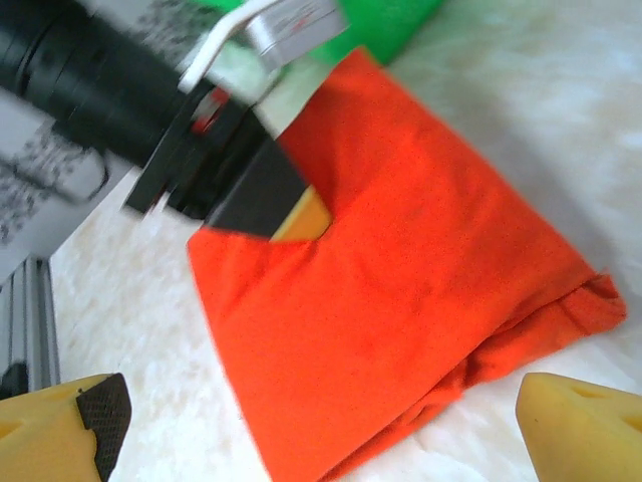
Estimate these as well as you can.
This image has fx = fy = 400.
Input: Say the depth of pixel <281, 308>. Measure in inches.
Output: 9.1in
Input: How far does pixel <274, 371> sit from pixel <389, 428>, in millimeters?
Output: 70mm
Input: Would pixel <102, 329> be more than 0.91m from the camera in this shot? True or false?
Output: false
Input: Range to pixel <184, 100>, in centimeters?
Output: 17.9cm
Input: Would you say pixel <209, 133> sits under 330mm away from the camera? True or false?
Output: true
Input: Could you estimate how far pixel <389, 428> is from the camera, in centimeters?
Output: 20.7cm
